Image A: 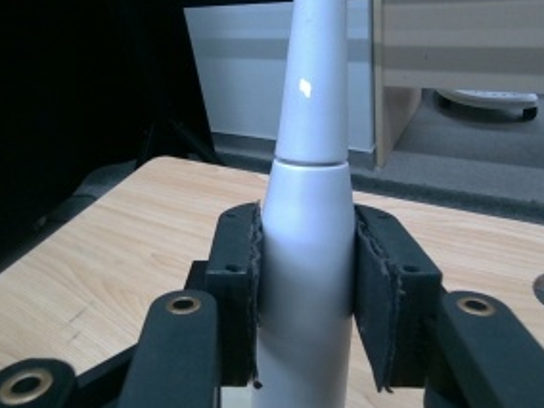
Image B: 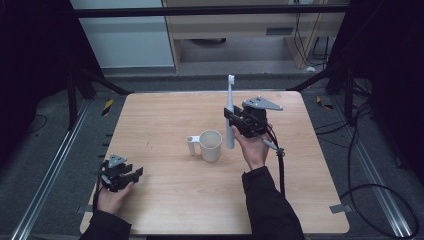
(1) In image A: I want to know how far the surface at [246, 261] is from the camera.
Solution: ~77 mm
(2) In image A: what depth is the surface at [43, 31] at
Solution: ~1135 mm
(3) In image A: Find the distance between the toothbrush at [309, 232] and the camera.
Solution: ~89 mm
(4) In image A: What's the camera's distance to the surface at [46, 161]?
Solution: ~1228 mm
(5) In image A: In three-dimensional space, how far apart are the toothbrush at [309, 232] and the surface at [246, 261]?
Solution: ~19 mm
